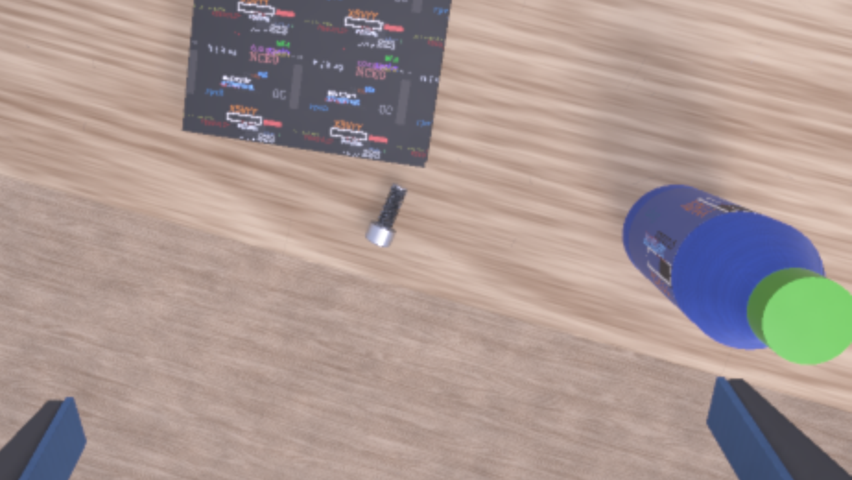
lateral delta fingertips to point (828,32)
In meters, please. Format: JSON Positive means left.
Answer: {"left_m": -0.227}
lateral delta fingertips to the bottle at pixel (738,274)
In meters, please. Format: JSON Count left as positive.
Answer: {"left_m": -0.130}
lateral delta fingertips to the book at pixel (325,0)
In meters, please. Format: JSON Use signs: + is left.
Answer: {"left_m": 0.027}
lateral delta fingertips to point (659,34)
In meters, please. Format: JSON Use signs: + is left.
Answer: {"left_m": -0.145}
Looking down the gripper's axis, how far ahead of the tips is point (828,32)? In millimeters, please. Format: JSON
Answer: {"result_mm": 282}
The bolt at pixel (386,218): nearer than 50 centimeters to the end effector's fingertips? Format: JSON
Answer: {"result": true}
